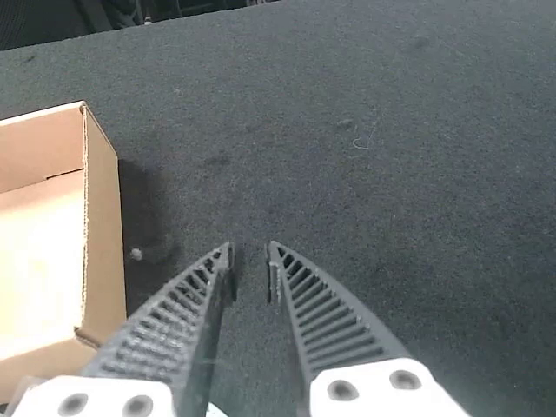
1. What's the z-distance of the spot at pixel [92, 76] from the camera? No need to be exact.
325 mm.
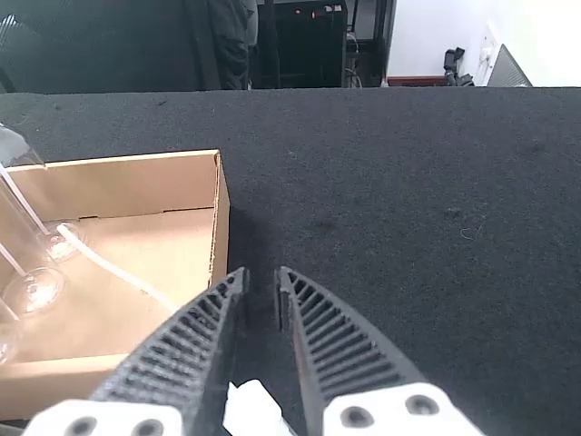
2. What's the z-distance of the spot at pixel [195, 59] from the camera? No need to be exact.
624 mm.
